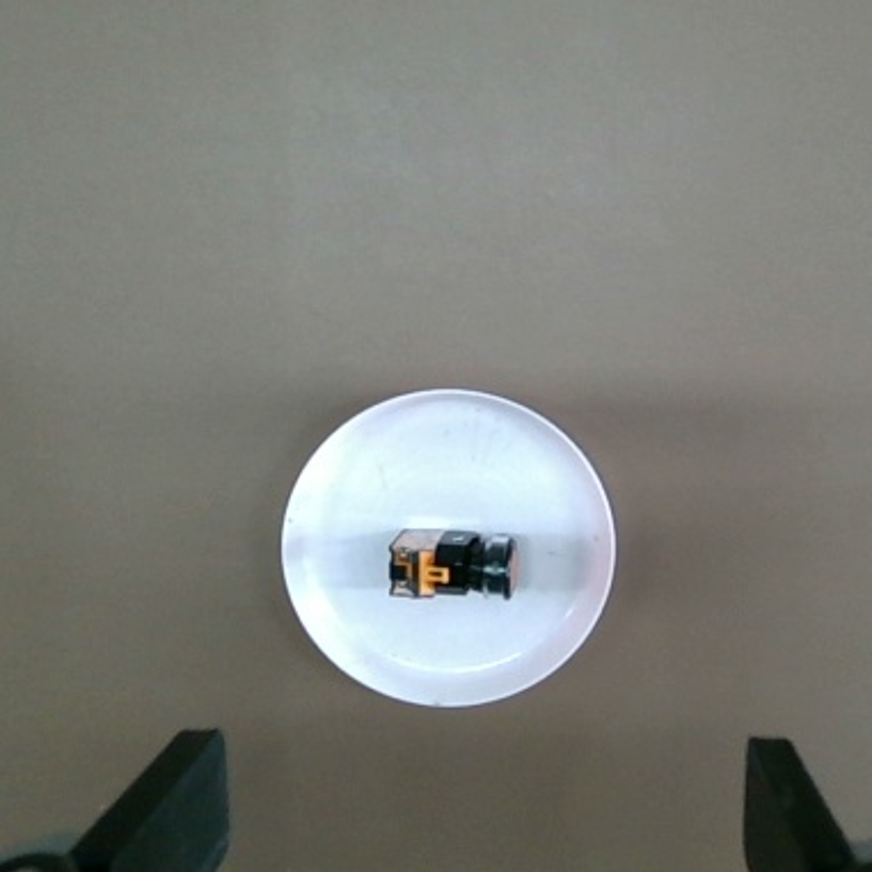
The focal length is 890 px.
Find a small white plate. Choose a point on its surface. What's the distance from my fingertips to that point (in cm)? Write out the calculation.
Where the fingertips would meet: at (494, 759), depth ≈ 16.4 cm
Small white plate: at (468, 461), depth ≈ 50.1 cm
Ahead = object depth − fingertip depth = 50.1 − 16.4 = 33.7 cm
Right of the fingertips ≈ -3.7 cm
Down from the fingertips ≈ -4.6 cm
Straight-line distance = √(ahead² + right² + down²) = √(33.7² + (-3.7)² + (-4.6)²) = 34.2 cm
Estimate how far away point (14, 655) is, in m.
0.508
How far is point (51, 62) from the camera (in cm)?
45.0
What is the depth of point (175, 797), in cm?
12.9
